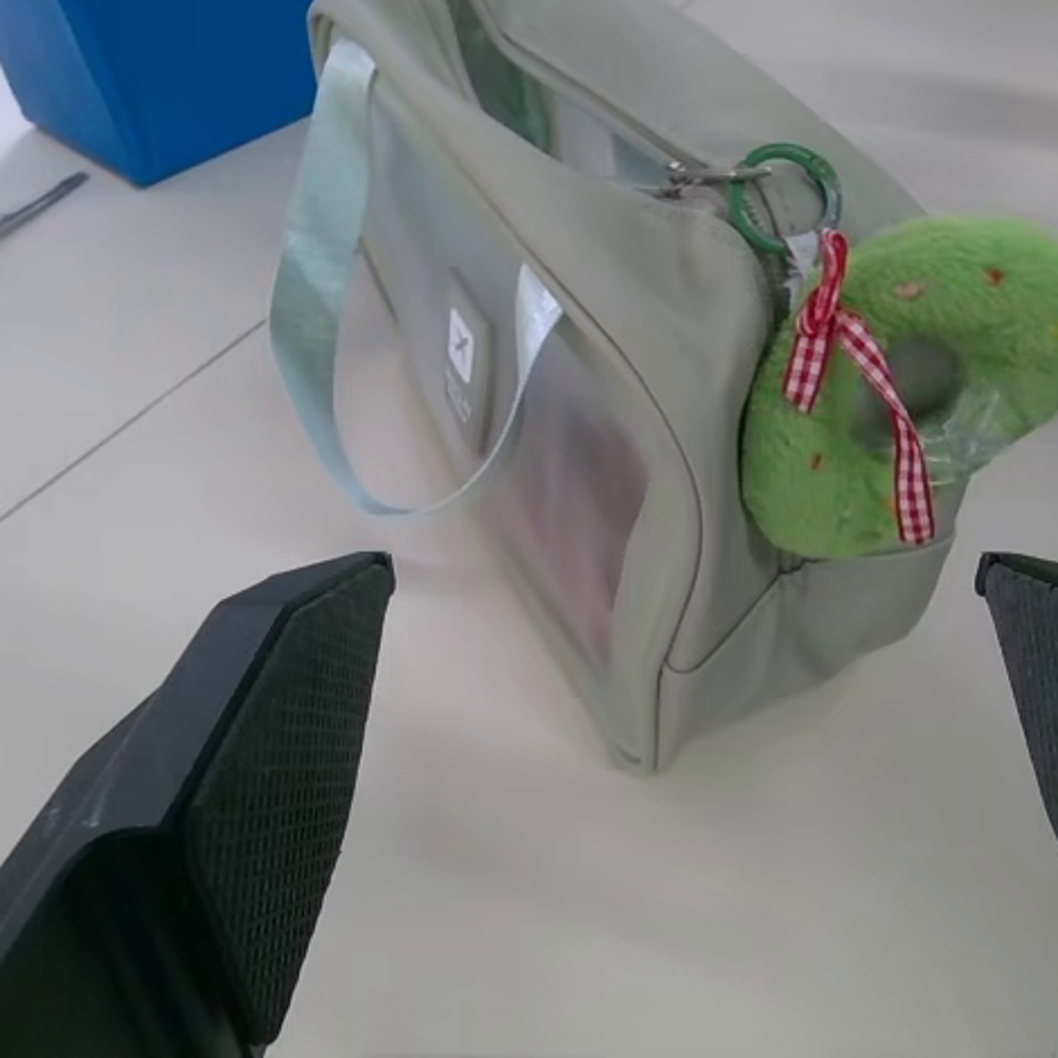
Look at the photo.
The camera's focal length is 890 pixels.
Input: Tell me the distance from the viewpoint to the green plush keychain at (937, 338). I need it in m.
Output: about 0.162 m
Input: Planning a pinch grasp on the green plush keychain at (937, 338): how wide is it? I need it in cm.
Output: about 4.9 cm
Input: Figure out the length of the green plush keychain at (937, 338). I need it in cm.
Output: about 7.2 cm
